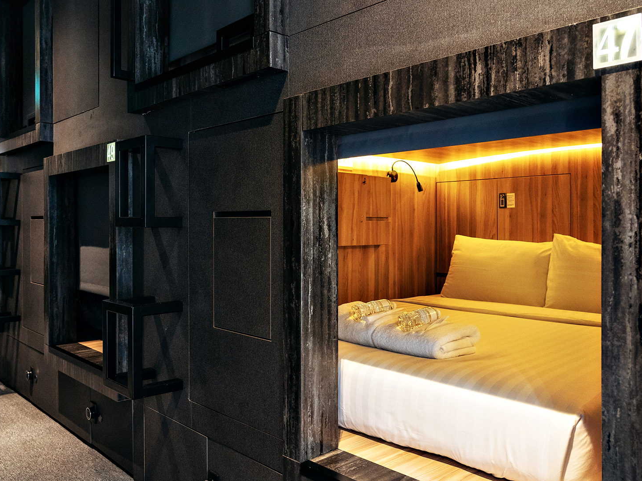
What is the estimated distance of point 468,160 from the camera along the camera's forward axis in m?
4.10

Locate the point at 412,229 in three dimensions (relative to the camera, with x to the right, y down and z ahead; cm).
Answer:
(69, -9, 415)

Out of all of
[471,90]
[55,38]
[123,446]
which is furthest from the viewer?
[55,38]

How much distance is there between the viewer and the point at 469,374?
6.07 feet

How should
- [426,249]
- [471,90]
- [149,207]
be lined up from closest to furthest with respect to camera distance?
[471,90]
[149,207]
[426,249]

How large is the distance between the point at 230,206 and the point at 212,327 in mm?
498

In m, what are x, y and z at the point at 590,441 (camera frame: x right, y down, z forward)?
(0.74, 0.55, 1.51)

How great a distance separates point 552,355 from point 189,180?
1.65m

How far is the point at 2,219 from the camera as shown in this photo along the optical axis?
3836 mm

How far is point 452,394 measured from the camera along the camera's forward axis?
1783mm

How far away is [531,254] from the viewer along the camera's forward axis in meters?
3.53

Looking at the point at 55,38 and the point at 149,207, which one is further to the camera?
the point at 55,38

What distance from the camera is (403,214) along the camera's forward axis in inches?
161

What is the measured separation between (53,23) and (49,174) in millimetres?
980

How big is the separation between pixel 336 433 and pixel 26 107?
347 cm

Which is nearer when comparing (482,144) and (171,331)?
(171,331)

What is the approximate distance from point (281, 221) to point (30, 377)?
2851 millimetres

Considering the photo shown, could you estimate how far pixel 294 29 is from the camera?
6.01 ft

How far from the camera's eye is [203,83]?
211cm

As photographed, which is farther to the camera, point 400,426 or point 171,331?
point 171,331

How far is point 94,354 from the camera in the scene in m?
3.02

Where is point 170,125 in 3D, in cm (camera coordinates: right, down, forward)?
(-67, -51, 243)

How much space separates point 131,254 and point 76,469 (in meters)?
1.15
